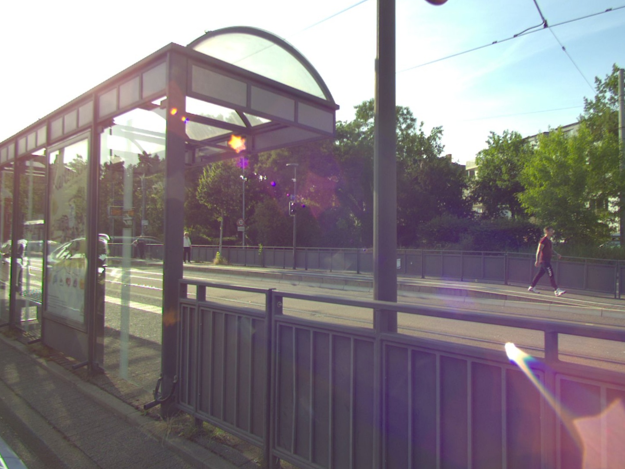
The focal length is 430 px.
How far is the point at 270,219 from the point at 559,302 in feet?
80.9

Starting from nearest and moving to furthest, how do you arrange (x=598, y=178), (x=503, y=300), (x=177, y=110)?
(x=177, y=110)
(x=503, y=300)
(x=598, y=178)

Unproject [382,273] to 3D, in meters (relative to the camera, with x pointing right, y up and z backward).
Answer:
(2.62, -1.39, -16.02)

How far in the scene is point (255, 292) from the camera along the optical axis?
13301mm

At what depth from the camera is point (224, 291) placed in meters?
13.6

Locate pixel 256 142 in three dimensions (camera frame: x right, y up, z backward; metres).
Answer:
(-0.67, 1.09, -5.29)

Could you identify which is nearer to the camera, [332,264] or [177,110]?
[177,110]

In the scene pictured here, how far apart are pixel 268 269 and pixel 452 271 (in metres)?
9.00

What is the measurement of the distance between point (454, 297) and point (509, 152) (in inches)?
879

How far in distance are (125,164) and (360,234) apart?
30495 mm

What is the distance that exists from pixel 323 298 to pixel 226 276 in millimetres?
7224

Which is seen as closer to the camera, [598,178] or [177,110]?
[177,110]

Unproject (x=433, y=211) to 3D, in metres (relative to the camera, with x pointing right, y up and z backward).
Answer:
(8.86, 1.60, -31.31)

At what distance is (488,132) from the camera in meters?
32.8

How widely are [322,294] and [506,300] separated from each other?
4.95 metres

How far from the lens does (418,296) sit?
38.3 ft

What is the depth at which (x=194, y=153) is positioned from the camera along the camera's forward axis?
6.21 metres

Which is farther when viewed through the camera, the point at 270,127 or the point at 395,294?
the point at 395,294

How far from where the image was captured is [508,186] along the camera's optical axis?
93.2ft

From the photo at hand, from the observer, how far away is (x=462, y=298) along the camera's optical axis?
10856 mm

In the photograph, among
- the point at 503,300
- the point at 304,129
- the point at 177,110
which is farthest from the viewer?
the point at 503,300

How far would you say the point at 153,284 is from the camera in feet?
51.2

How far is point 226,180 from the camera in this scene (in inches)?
858
